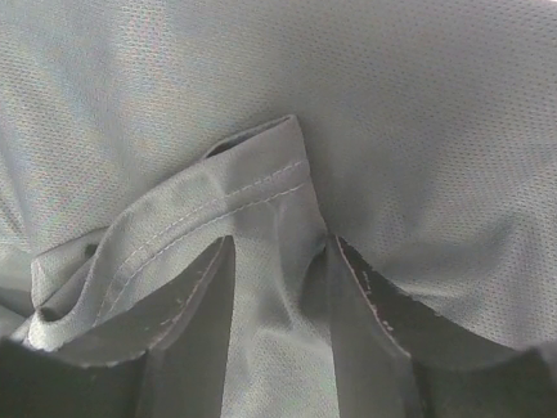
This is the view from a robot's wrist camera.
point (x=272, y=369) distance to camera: 17.0 centimetres.
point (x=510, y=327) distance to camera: 14.5 centimetres.
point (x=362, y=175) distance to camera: 13.8 centimetres.
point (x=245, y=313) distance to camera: 16.2 centimetres.
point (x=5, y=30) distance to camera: 15.6 centimetres.
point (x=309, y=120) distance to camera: 13.5 centimetres.
